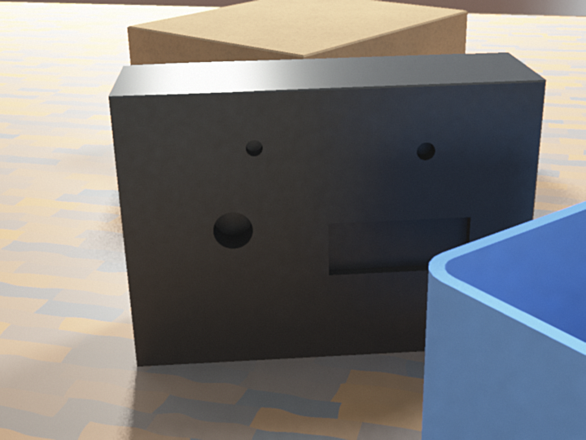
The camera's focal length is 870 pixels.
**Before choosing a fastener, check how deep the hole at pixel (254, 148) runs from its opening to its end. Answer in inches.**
0.2

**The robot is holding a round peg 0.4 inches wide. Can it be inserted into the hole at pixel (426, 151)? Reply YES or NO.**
NO.

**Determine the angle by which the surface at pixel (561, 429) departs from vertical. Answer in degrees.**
0

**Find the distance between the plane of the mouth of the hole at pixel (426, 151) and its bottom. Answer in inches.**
0.2

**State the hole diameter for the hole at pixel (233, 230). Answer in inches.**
0.5

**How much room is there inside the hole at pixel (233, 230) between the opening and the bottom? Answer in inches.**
0.4

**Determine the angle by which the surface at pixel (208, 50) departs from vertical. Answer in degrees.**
0

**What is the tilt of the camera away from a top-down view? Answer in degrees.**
67

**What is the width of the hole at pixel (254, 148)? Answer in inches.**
0.2

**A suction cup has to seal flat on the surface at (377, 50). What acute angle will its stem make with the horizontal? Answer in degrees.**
0

